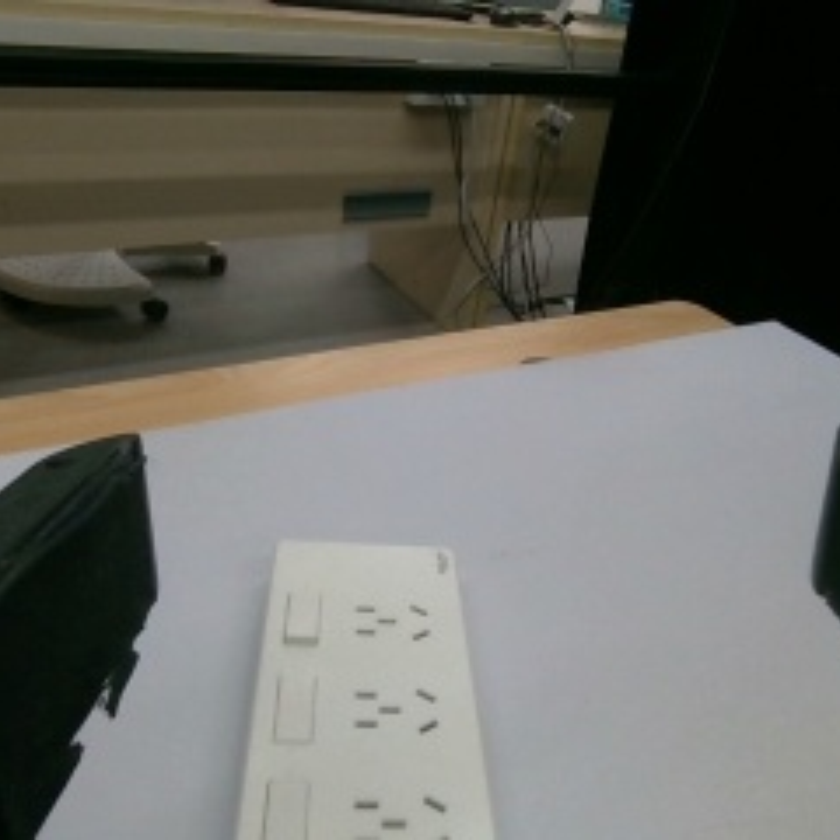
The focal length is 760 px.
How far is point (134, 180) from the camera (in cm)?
139.8
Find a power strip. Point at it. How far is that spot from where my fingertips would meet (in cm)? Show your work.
Where the fingertips would meet: pixel (468, 470), depth: about 11.4 cm
Power strip: pixel (362, 740), depth: about 27.6 cm
Ahead = object depth - fingertip depth = 27.6 - 11.4 = 16.2 cm
Right of the fingertips: about -2.5 cm
Down from the fingertips: about 10.9 cm
Straight-line distance = sqrt(ahead^2 + right^2 + down^2) = sqrt(16.2^2 + (-2.5)^2 + 10.9^2) = 19.7 cm
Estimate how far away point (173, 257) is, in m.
2.170
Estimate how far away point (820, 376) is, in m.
0.623
